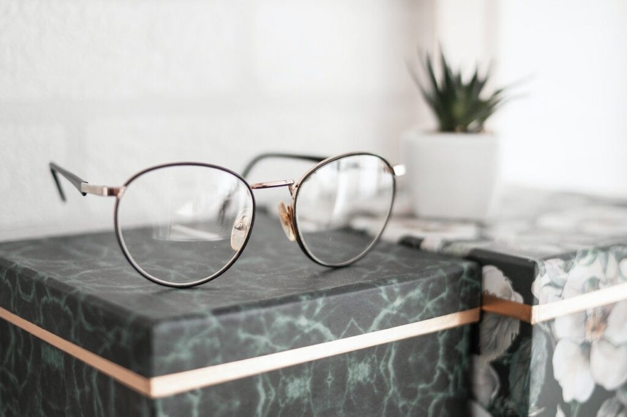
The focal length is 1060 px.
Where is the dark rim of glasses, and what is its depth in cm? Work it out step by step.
Pixel: (198, 281)
Edge pixels: (121, 247), (254, 199)
Span in the image = √((254 − 121)² + (247 − 199)²) = 141 px
True span ≈ 5.2 cm
Depth = focal length × true span ÷ span in the image = 1060 × 5.2 ÷ 141 = 39.1 cm
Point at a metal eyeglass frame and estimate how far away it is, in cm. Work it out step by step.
Pixel: (285, 212)
Edge pixels: (63, 200), (392, 200)
Span in the image = 392 − 63 = 329 px
True span ≈ 13.0 cm
Depth = focal length × true span ÷ span in the image = 1060 × 13.0 ÷ 329 = 41.9 cm
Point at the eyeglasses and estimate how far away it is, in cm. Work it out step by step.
Pixel: (223, 213)
Edge pixels: (64, 200), (393, 203)
Span in the image = √((393 − 64)² + (203 − 200)²) = 329 px
True span ≈ 13.4 cm
Depth = focal length × true span ÷ span in the image = 1060 × 13.4 ÷ 329 = 43.2 cm
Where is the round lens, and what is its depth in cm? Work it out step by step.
Pixel: (183, 222)
Edge pixels: (119, 236), (253, 206)
Span in the image = √((253 − 119)² + (236 − 206)²) = 137 px
True span ≈ 5.4 cm
Depth = focal length × true span ÷ span in the image = 1060 × 5.4 ÷ 137 = 41.8 cm
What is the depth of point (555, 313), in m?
0.423
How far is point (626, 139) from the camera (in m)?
0.601
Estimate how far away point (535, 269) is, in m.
0.413
